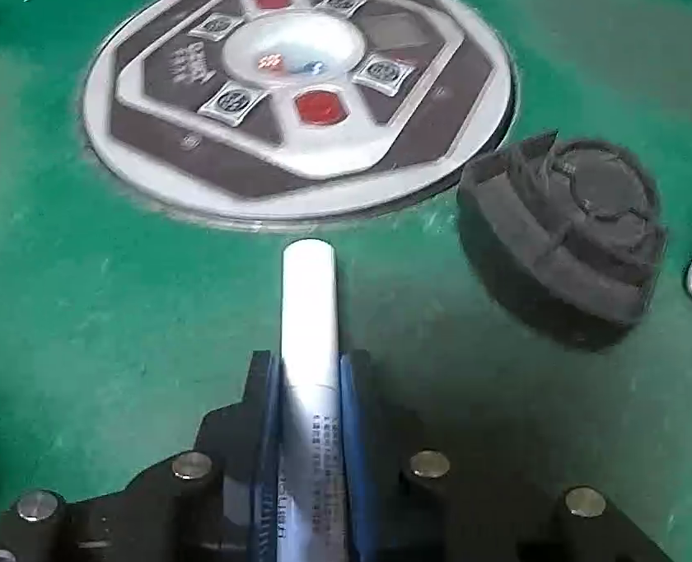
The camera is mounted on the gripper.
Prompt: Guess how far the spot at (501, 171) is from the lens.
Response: ~13.7 centimeters

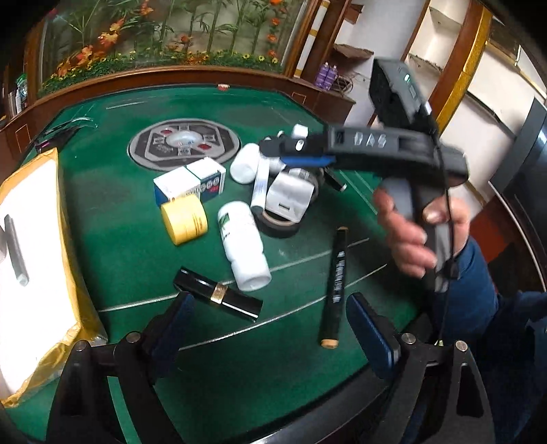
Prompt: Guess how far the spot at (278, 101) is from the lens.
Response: ~60.1 centimeters

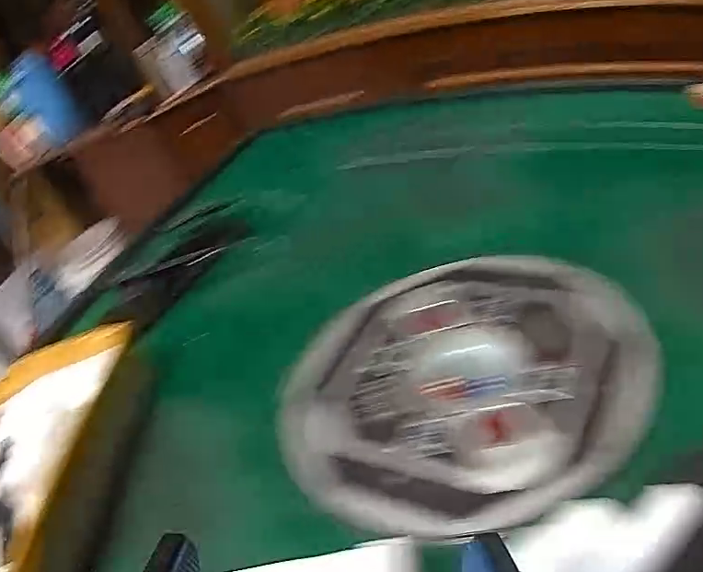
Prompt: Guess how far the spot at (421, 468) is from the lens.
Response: ~24.5 centimeters

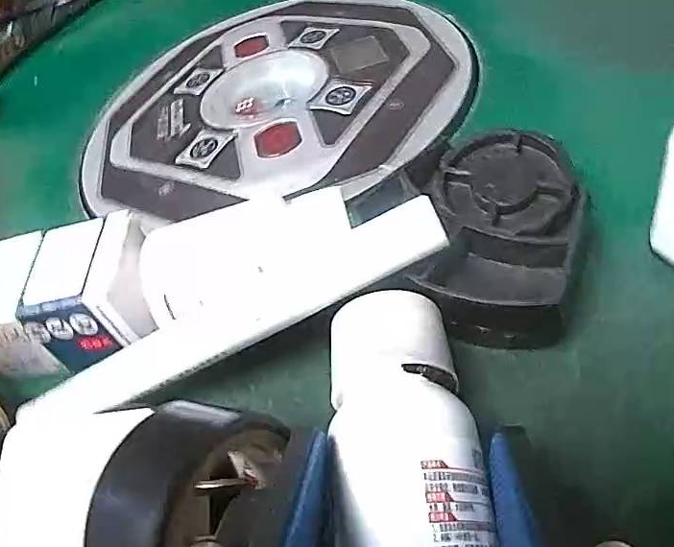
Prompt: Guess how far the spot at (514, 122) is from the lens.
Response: ~21.5 centimeters

